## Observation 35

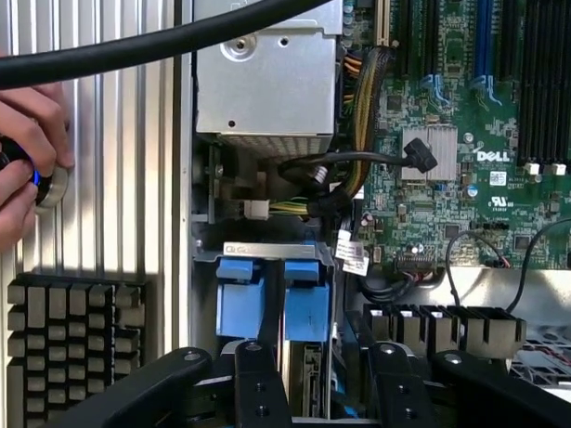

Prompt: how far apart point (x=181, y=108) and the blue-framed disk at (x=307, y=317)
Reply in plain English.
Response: Point (x=181, y=108) and the blue-framed disk at (x=307, y=317) are 4.5 inches apart.

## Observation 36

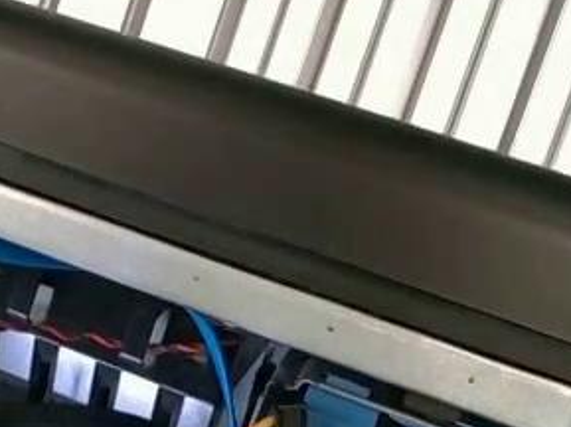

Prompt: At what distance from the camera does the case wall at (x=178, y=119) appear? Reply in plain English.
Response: The case wall at (x=178, y=119) has a depth from the camera of 6.1 inches.

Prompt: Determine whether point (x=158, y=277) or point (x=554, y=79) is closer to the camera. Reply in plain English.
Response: Of point (x=554, y=79) and point (x=158, y=277), the one nearer the lens is point (x=158, y=277).

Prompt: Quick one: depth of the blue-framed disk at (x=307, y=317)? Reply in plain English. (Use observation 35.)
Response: The blue-framed disk at (x=307, y=317) appears at a camera distance of 7.0 inches.

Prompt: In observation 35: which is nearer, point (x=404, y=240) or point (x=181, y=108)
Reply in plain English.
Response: For point (x=404, y=240) versus point (x=181, y=108), closer to the camera is point (x=181, y=108).

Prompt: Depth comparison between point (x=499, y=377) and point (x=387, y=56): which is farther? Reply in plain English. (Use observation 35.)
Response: Between point (x=499, y=377) and point (x=387, y=56), the one lying at greater depth is point (x=387, y=56).

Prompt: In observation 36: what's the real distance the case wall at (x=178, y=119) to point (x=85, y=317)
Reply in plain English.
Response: The vector from the case wall at (x=178, y=119) to point (x=85, y=317) has a length of 3.5 inches.

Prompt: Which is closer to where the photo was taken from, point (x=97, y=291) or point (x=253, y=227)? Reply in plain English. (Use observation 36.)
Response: Looking at point (x=97, y=291) and point (x=253, y=227), what sits nearer the lens is point (x=253, y=227).

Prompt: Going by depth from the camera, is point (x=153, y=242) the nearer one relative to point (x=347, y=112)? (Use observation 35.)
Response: nope

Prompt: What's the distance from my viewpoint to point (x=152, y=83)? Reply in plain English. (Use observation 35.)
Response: The z-distance from the camera to point (x=152, y=83) is 13.3 inches.

